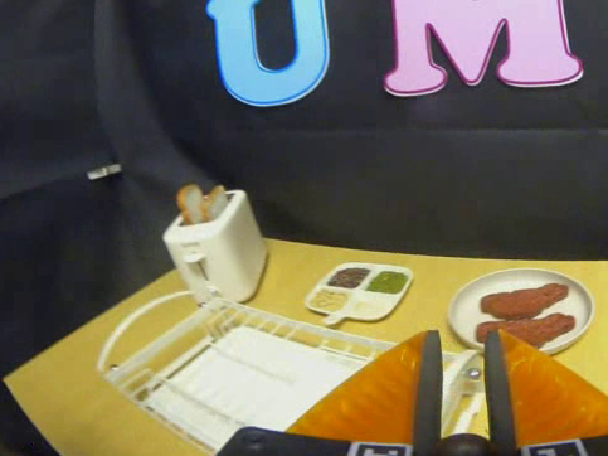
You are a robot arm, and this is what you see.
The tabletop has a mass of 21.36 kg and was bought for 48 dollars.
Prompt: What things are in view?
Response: Toaster, bread, wire basket, divided dish, plate of food, two letters, dark cloth, table, gripper fingers

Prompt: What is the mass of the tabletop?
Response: The tabletop has a mass of 21.36 kg.

Prompt: Give an estimate of the distance between the point at (292,344) and the toaster at pixel (215,251). Give it in centimetres. A rough figure will do. Leave out the unit.
Response: 21

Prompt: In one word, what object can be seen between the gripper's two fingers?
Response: Basket

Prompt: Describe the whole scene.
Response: A yellow tabletop holds a white toaster with bread in it, a white wire basket, a small divided dish and a white plate with two reddish-brown pieces of food. Behind it hangs a dark cloth with a blue letter and a pink letter on it. Orange and black gripper fingers reach in from the bottom of the view.

